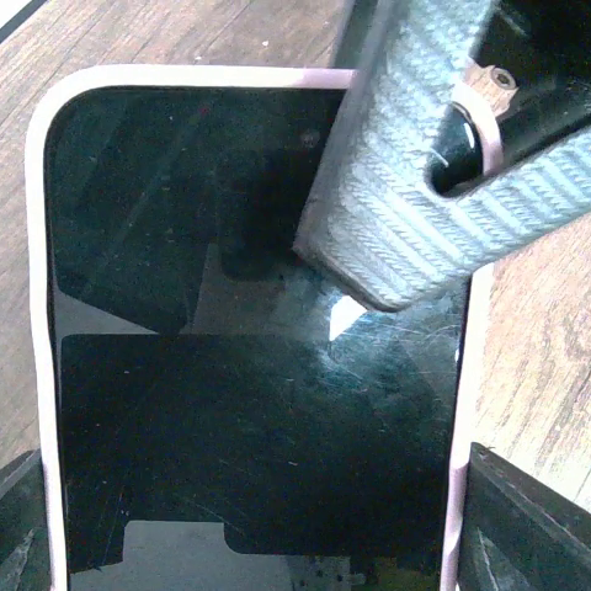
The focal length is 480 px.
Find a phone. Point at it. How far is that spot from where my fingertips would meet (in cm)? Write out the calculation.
Where the fingertips would meet: at (251, 475), depth: about 9.5 cm
Phone: at (250, 431), depth: about 8.1 cm
Ahead = object depth - fingertip depth = 8.1 - 9.5 = -1.4 cm
Right of the fingertips: about 0.0 cm
Down from the fingertips: about -1.3 cm
Straight-line distance = sqrt(ahead^2 + right^2 + down^2) = sqrt((-1.4)^2 + 0.0^2 + (-1.3)^2) = 1.9 cm
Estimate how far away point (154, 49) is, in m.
0.390
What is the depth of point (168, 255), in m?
0.076
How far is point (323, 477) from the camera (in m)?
0.082
